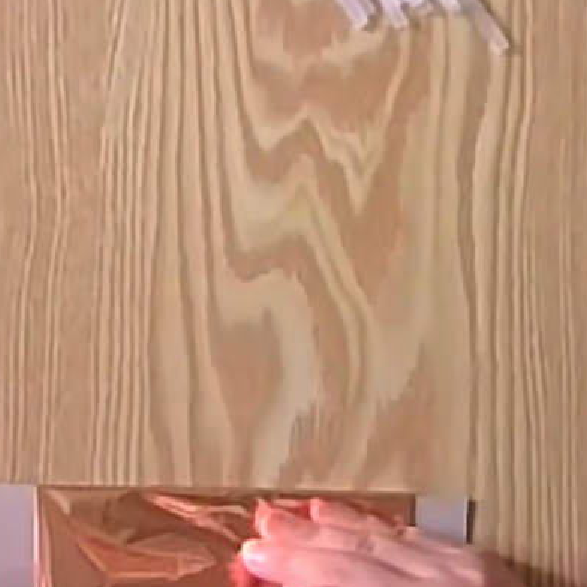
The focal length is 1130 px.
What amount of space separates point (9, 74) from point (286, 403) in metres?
0.168

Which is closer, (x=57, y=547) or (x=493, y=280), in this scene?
(x=57, y=547)

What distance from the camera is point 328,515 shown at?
43.7cm

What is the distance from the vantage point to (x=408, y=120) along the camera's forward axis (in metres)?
0.463

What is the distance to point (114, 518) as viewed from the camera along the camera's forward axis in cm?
42.5

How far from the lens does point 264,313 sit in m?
0.448

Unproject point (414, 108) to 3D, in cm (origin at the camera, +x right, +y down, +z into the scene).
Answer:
(4.9, -7.5, 46.4)

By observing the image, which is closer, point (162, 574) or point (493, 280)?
point (162, 574)

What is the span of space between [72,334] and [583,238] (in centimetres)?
21.2

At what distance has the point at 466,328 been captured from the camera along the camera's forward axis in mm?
459

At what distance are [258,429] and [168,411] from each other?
3.6 cm

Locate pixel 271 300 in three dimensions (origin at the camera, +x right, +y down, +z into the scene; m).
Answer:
(-0.009, 0.003, 0.449)

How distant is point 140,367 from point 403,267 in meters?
0.113

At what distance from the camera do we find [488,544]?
45.1 cm

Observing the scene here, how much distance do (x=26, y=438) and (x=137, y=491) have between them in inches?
1.88

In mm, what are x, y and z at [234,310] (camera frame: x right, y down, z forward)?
(-23, 7, 447)

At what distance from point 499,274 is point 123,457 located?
169mm

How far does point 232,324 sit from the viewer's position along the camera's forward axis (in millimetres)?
446

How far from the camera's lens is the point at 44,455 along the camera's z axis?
1.423 feet

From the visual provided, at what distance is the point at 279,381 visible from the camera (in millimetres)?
447
